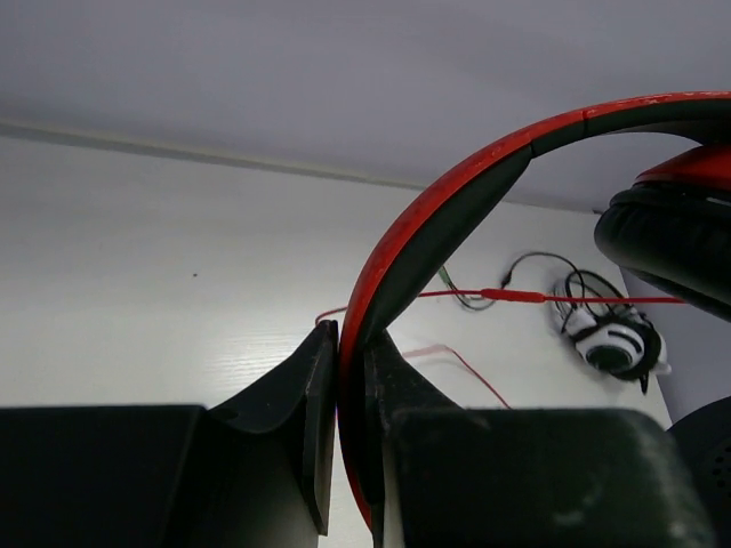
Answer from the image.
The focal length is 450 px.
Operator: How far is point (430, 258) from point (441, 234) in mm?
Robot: around 7mm
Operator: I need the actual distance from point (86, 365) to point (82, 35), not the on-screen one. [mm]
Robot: around 326mm
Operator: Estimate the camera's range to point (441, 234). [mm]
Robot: around 114mm
